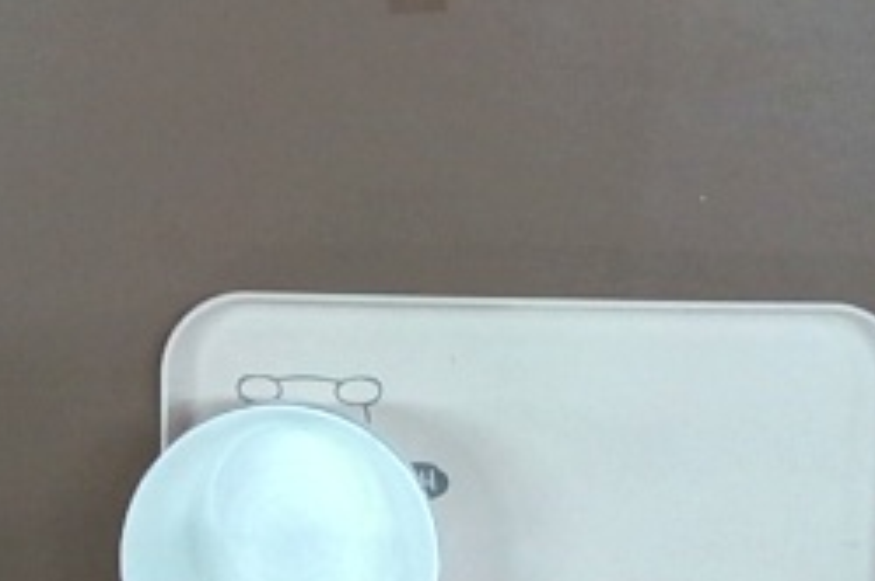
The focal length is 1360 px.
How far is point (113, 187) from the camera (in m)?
0.553
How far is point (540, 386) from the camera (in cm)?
56.1
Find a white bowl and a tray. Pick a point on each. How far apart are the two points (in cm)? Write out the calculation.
White bowl: at (274, 558), depth ≈ 55.1 cm
Tray: at (666, 481), depth ≈ 56.5 cm
Difference in the image plane ≈ 16.4 cm
Depth difference = 56.5 − 55.1 = 1.4 cm
Straight-line distance = √(difference in the image plane² + depth difference²) = √(16.4² + 1.4²) = 16.5 cm
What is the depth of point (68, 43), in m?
0.547
